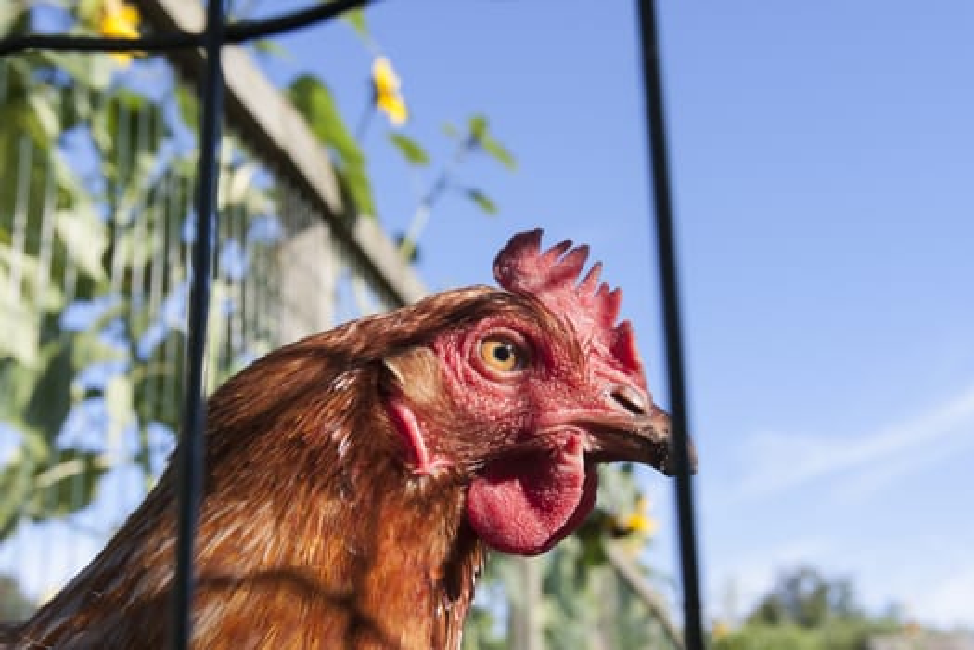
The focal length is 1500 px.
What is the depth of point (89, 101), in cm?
127.2
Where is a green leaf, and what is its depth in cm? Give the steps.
Pixel: (334, 138)
Edge pixels: (301, 77), (373, 214)
Span in pixels = sqrt((373 - 301)**2 + (214 - 77)**2) = 155 px
True span ~ 13.2 cm
Depth = focal length * true span / span in pixels = 1500 * 13.2 / 155 = 127.7 cm
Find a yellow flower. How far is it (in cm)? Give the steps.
Pixel: (388, 91)
Edge pixels: (377, 58), (399, 125)
Span in pixels = sqrt((399 - 377)**2 + (125 - 58)**2) = 71 px
True span ~ 6.9 cm
Depth = focal length * true span / span in pixels = 1500 * 6.9 / 71 = 145.8 cm
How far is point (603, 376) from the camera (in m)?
0.81
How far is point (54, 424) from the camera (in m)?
1.20
